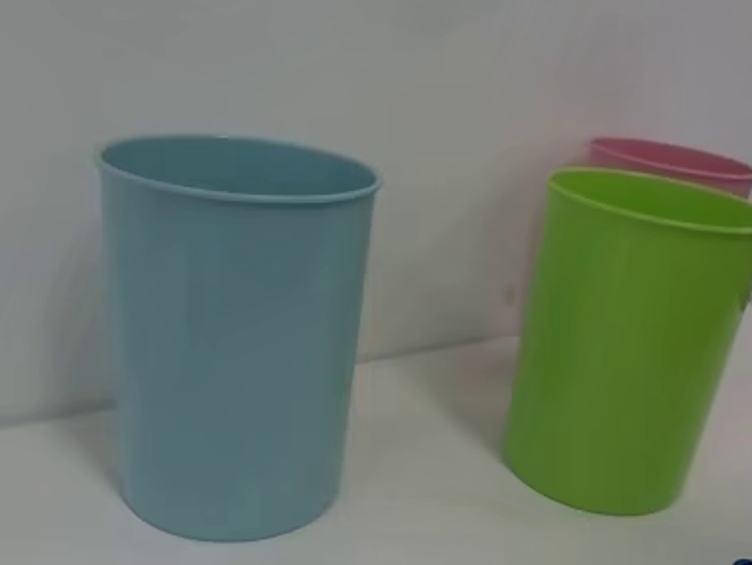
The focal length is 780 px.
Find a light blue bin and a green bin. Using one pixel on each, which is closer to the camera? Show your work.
Light blue bin: at (233, 339), depth ≈ 42.9 cm
Green bin: at (634, 339), depth ≈ 51.7 cm
Compare the depths: 42.9 < 51.7
Closer: light blue bin
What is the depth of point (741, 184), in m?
0.738
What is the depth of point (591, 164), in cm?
79.9
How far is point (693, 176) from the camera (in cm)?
72.2
